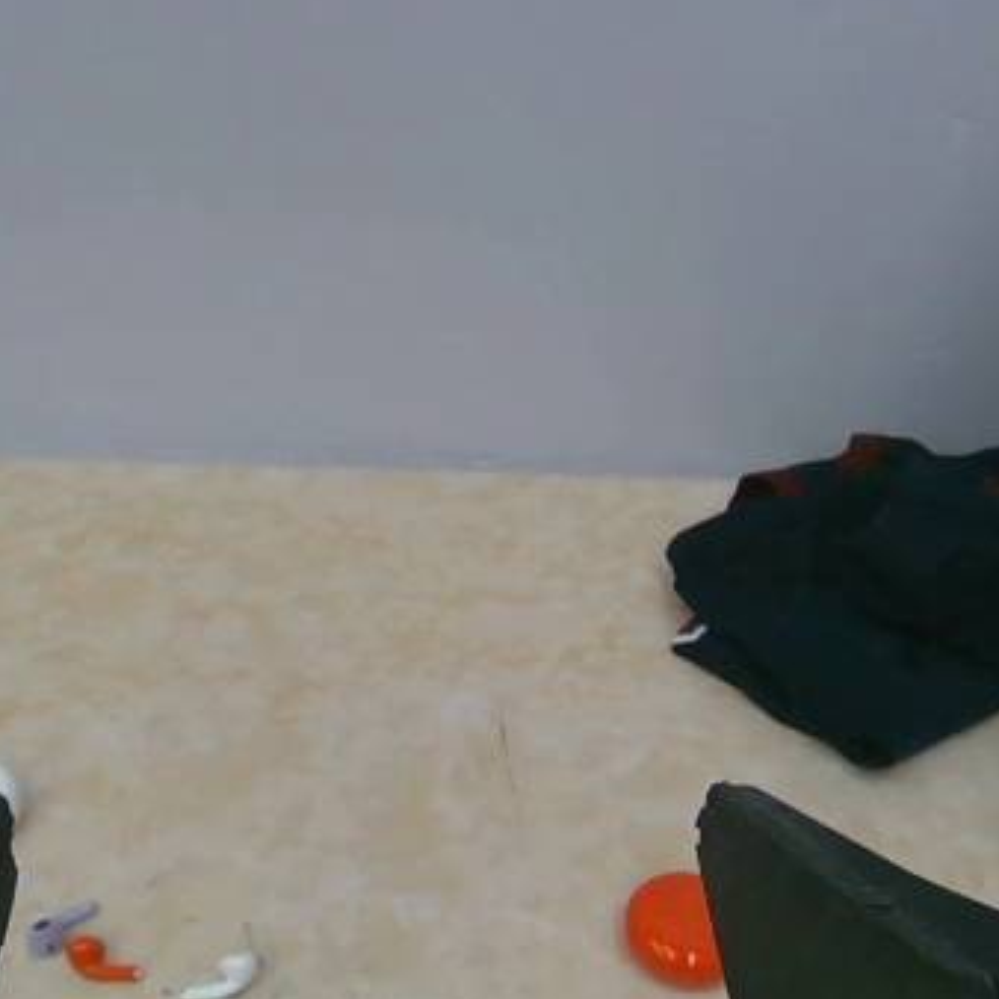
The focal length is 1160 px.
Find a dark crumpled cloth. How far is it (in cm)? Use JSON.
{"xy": [908, 589], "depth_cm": 55.2}
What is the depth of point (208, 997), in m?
0.449
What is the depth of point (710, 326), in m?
0.678
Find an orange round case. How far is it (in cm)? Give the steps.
Pixel: (666, 929)
Endpoints: (654, 876), (680, 988)
Apparent span = sqrt((680 - 654)^2 + (988 - 876)^2) = 115 px
Physical span: about 4.5 cm
Distance from the camera = focal length * physical span / apparent span = 1160 * 4.5 / 115 = 45.4 cm
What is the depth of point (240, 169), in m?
0.656
